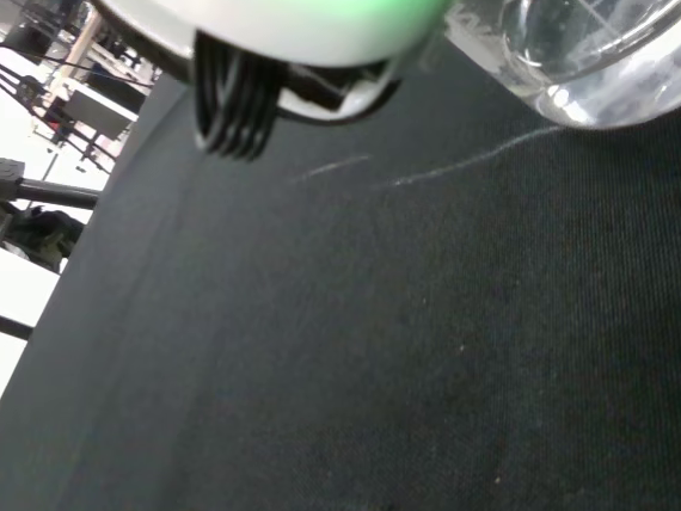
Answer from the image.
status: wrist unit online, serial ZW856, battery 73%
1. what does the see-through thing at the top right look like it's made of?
clear plastic or glass
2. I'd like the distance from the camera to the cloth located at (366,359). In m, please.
0.164m or so.
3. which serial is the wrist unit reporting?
The wrist unit is reporting serial ZW856.
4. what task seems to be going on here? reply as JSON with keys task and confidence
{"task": "unclear, possibly handling a clear container over a dark work surface", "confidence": "low"}
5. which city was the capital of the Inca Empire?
Cusco was the capital of the Inca Empire.
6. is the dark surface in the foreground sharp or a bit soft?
It's a bit soft overall, though some fine ribbed texture shows on the right side.
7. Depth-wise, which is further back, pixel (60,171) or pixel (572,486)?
Pixel (60,171) is further.
